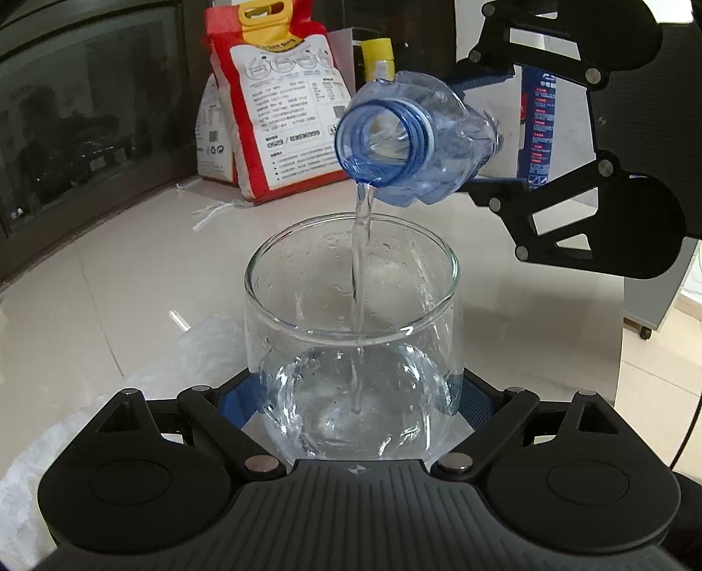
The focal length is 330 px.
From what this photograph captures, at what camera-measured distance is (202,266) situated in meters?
0.355

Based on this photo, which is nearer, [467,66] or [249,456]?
[249,456]

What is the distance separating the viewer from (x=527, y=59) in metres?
0.105

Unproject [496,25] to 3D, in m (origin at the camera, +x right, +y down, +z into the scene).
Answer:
(0.065, -0.126, 0.109)

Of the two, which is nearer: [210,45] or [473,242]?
[473,242]

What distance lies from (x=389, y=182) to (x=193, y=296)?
0.904 ft

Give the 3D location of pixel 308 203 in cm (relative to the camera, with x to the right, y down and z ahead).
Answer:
(-7.7, -12.9, 47.7)

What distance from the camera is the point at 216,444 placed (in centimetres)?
6.5

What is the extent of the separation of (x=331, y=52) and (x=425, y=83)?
1.754 feet

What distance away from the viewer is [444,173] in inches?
4.44

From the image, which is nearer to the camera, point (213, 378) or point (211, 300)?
point (213, 378)

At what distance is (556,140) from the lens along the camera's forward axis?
0.412 meters

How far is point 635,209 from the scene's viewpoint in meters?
0.094

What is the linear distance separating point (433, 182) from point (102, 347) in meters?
0.330

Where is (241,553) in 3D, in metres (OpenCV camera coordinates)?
(-0.018, 0.039, 0.035)

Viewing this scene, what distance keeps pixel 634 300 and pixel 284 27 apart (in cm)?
142.0

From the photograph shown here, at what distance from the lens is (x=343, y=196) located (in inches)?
19.21

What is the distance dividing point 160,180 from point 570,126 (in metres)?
0.846

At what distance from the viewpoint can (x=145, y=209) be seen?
575mm

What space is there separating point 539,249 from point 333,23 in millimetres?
784

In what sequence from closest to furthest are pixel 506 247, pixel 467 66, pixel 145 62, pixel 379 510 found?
1. pixel 379 510
2. pixel 467 66
3. pixel 506 247
4. pixel 145 62

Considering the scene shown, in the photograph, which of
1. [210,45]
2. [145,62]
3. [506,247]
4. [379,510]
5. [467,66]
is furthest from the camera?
[145,62]

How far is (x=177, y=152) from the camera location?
66.1 centimetres
